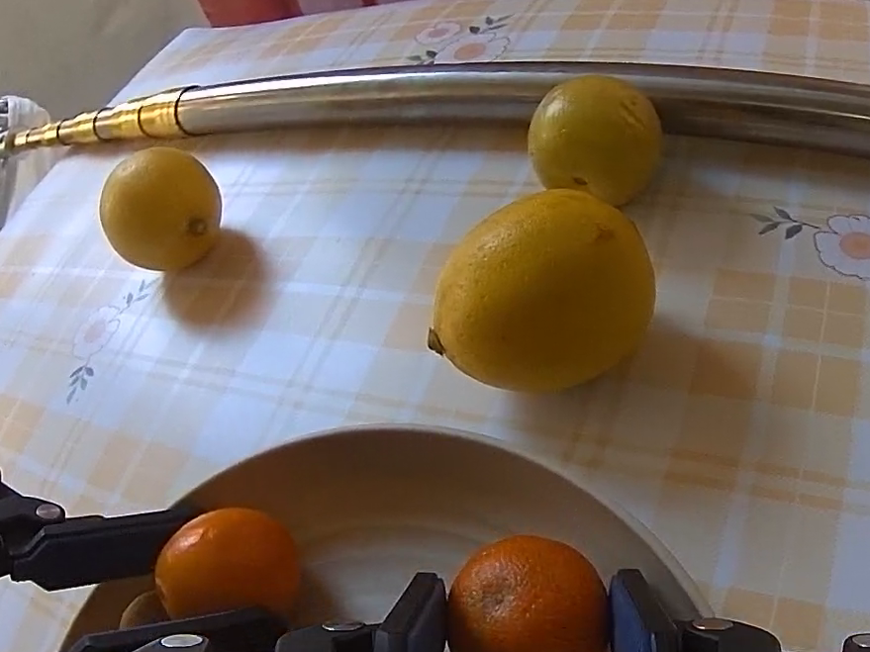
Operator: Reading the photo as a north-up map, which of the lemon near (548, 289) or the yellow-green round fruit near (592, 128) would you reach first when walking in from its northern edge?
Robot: the yellow-green round fruit
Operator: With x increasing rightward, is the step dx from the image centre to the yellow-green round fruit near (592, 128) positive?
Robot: yes
